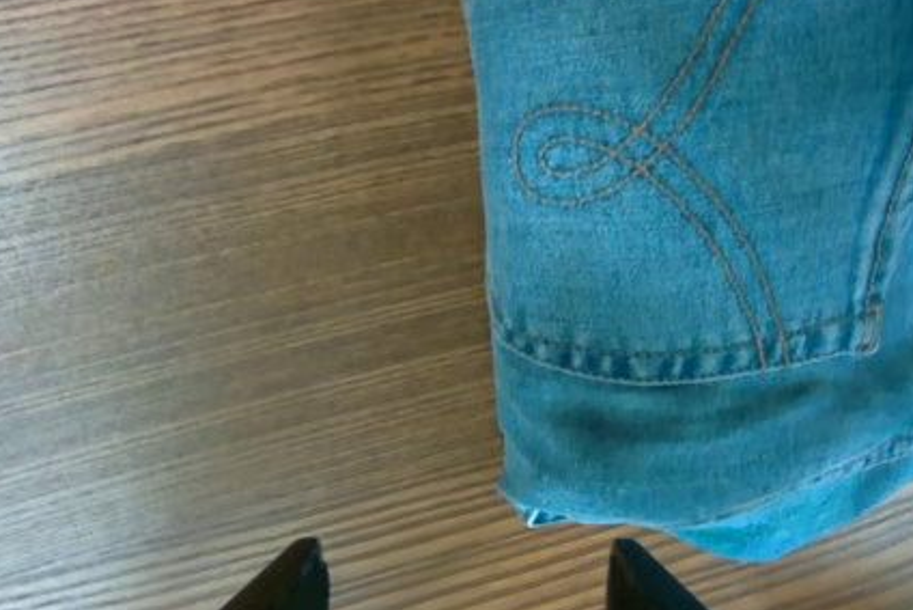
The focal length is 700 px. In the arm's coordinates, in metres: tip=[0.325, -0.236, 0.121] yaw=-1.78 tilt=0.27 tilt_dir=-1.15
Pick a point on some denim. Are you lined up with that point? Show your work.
Denim: at (823, 130)
Where the gripper would land: (377, 312)
Offset right in the picture ≈ 0.128 m
Offset up in the picture ≈ 0.057 m
Picture right, in the arm's axes = (cos(yaw), sin(yaw)) = (cos(-1.78), sin(-1.78)) = (-0.208, -0.978)
Picture up, in the arm's axes = (-sin(yaw), cos(yaw)) = (0.978, -0.208)
Move = offset right × picture right + offset up × picture up = 0.128 × (-0.208, -0.978) + 0.057 × (0.978, -0.208) = (0.029, -0.137) m
Target = tip + move = (0.325, -0.236) + (0.029, -0.137) = (0.354, -0.373) m
Distance to move = √(0.029² + (-0.137)²) = 0.140 m
Lined up (within 0.02 m)? 0.140 ≥ 0.02, so no
